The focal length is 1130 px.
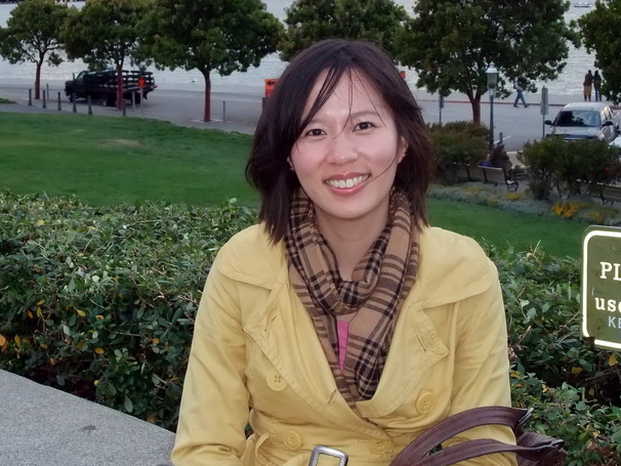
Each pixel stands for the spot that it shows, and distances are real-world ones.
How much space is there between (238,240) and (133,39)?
47547 mm

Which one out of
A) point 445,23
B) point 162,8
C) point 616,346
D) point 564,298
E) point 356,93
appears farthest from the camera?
point 162,8

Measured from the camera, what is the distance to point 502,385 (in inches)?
89.2

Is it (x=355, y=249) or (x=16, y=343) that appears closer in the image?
(x=355, y=249)

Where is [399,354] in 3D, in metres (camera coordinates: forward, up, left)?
(2.20, -0.23, -0.17)

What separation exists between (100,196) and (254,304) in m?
18.4

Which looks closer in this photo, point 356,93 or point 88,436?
point 356,93

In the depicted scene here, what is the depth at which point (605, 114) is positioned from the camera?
3415cm

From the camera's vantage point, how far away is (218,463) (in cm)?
227

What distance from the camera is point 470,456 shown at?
82.3 inches

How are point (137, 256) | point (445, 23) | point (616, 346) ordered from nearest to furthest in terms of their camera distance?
point (616, 346) → point (137, 256) → point (445, 23)

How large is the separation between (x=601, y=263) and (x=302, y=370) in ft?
3.85

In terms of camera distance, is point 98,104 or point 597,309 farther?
point 98,104

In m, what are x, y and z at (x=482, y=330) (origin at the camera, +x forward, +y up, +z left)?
(2.23, -0.19, -0.34)

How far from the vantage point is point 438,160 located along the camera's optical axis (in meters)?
2.59

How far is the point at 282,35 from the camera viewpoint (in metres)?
43.3

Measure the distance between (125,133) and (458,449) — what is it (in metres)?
32.5

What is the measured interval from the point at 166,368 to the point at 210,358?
1.68 m

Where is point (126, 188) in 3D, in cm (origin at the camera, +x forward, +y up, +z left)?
(2168, 85, 353)

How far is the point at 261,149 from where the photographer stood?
2421 mm

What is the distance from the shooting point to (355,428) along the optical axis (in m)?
2.24

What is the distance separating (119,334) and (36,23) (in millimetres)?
52107

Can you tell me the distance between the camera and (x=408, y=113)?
94.1 inches
